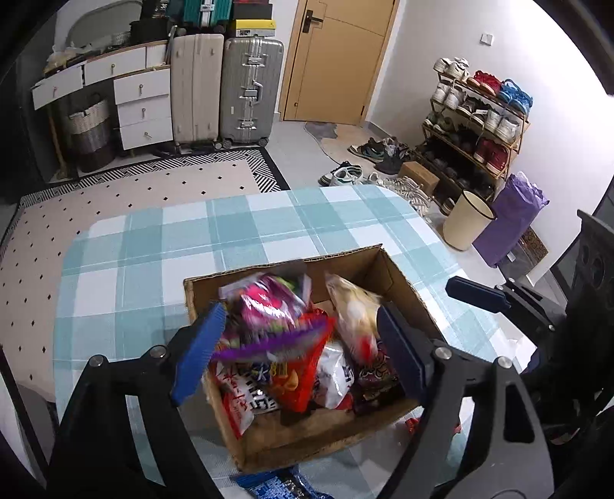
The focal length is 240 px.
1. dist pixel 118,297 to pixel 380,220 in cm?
About 45.6 centimeters
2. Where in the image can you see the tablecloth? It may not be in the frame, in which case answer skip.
230,230
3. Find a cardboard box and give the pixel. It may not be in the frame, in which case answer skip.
399,276
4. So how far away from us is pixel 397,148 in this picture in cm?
About 169.3 centimeters
